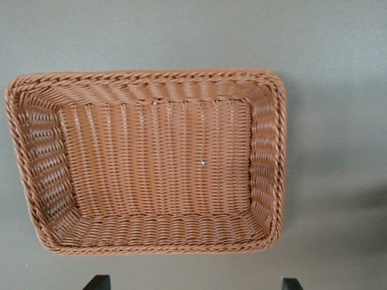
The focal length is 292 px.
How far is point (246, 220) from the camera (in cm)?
44.8
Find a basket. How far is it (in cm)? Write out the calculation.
Position in the image: (268, 161)
Endpoints: (18, 164), (284, 160)
Span in pixels = √((284 - 18)² + (164 - 160)²) = 266 px
Physical span ≈ 34.5 cm
Distance from the camera = focal length × physical span / span in pixels = 292 × 34.5 / 266 = 37.9 cm
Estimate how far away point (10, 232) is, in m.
0.470
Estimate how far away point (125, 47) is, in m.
0.389
